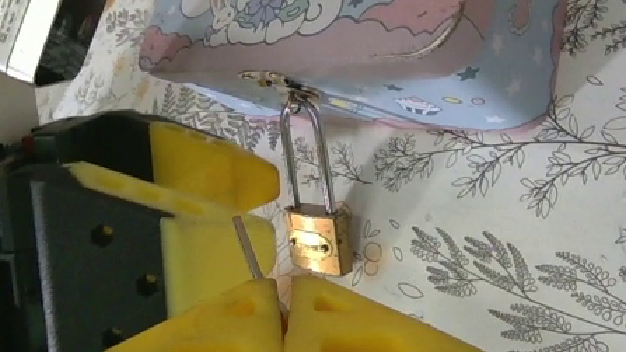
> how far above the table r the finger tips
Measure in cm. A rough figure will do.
12
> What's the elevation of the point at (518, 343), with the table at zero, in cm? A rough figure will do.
0
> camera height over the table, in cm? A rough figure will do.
19
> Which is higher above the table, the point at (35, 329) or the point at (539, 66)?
point at (35, 329)
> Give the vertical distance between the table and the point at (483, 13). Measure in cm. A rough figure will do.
6
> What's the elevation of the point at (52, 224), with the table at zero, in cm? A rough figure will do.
13
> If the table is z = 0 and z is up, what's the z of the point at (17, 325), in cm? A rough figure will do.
12
